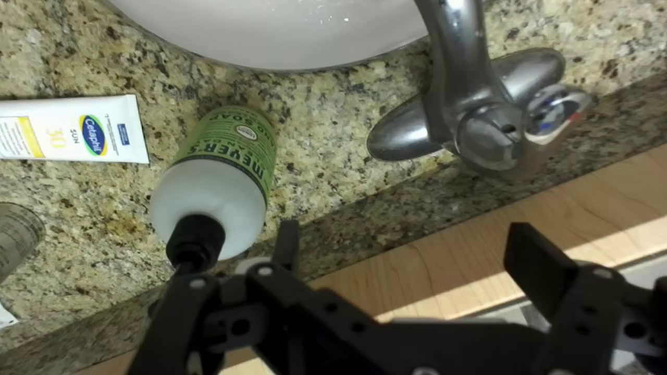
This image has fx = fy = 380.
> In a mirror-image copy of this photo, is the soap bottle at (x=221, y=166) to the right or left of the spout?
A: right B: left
A
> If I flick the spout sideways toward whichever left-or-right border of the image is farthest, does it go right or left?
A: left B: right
A
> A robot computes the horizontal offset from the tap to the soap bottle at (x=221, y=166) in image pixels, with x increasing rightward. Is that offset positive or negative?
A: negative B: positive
A
